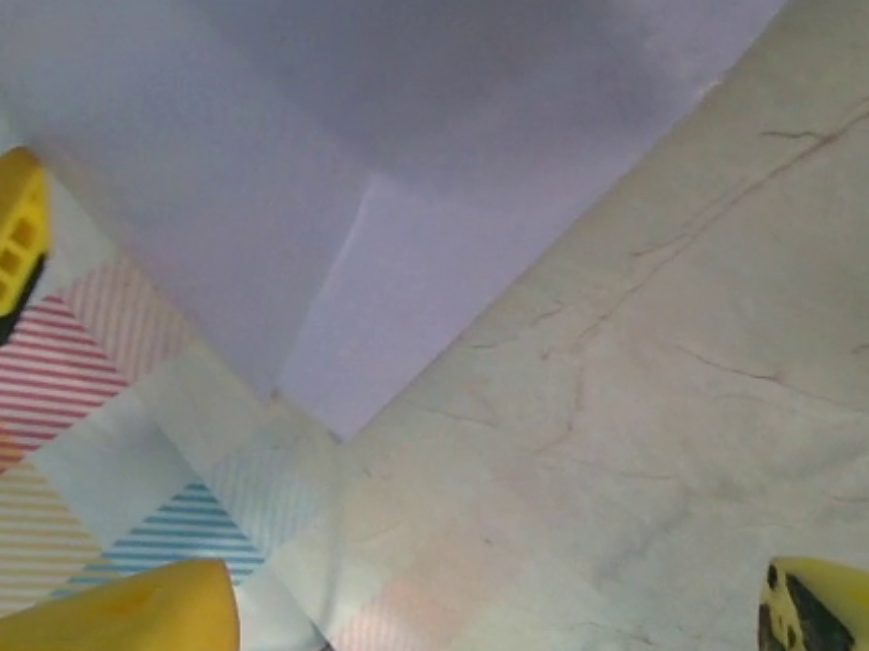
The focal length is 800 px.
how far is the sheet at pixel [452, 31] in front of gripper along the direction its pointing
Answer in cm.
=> 5.8 cm
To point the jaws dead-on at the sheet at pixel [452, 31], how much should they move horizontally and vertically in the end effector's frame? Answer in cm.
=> 0.6 cm to the left, 5.5 cm up
